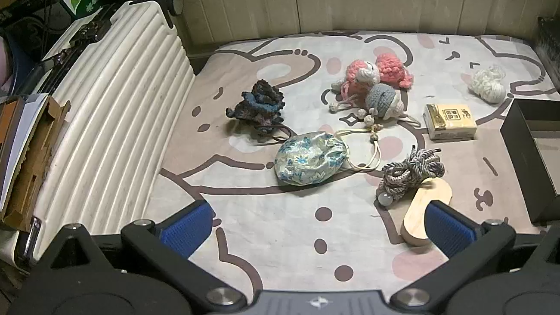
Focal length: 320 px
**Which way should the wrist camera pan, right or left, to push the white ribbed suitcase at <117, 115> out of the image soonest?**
Right.

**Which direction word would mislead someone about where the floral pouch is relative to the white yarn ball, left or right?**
Right.

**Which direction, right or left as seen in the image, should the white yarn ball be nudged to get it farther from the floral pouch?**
Right.

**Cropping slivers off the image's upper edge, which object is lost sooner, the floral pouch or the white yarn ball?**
The white yarn ball.

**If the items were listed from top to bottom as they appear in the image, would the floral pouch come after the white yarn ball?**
Yes.

